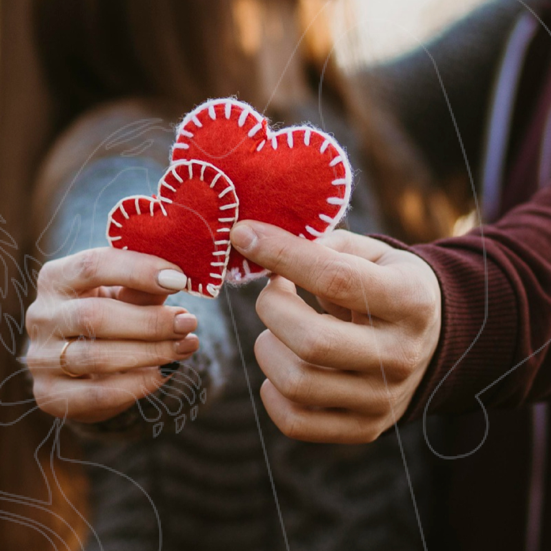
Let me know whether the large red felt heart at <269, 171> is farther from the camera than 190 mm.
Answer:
Yes
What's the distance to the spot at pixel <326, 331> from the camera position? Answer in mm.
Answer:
309
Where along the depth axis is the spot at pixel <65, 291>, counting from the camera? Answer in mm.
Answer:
333
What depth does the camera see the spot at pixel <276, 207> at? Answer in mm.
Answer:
306
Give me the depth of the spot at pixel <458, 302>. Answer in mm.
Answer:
349
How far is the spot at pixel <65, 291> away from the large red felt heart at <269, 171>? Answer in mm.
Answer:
121
